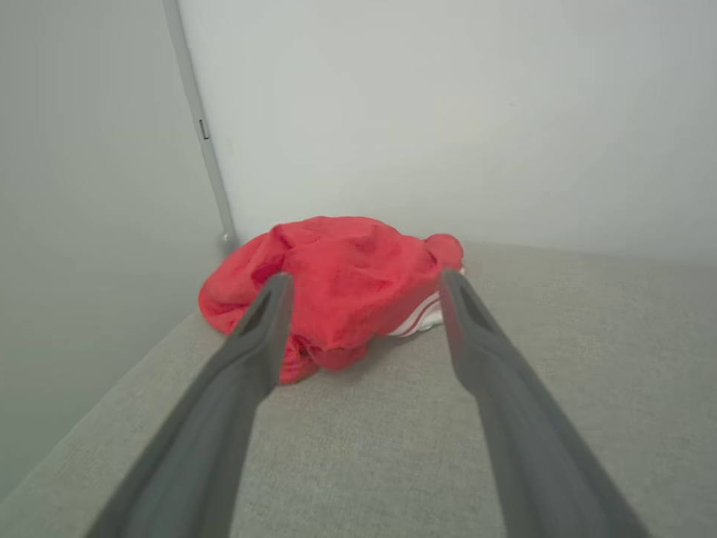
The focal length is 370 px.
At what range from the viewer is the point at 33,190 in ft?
1.494

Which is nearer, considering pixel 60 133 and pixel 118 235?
pixel 60 133

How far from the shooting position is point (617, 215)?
533 mm

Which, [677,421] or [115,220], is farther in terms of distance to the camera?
[115,220]

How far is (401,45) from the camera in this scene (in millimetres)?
516

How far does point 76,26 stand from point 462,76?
513mm

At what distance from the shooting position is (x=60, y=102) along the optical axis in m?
0.465

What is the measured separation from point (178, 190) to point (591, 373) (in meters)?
0.668

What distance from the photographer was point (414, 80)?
534mm

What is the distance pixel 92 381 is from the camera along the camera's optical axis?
1.838ft

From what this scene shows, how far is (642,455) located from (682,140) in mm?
480

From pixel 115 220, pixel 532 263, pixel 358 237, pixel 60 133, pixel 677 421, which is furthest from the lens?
pixel 115 220

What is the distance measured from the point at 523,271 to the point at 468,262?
58mm

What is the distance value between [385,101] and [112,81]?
0.390m

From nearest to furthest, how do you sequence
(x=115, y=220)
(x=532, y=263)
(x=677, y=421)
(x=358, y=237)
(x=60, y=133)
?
(x=677, y=421), (x=358, y=237), (x=532, y=263), (x=60, y=133), (x=115, y=220)

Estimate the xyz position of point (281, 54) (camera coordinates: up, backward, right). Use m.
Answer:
(0.341, -0.576, -0.122)

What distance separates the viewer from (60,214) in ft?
1.600

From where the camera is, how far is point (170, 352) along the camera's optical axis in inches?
13.10

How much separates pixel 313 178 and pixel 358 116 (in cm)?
14.4

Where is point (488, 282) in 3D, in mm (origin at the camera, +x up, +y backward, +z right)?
(-13, -357, 130)

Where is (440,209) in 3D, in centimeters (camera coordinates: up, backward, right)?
(10.2, -62.3, 14.1)

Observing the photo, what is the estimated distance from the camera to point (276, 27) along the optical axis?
1.828 ft

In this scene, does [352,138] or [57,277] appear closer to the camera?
[57,277]
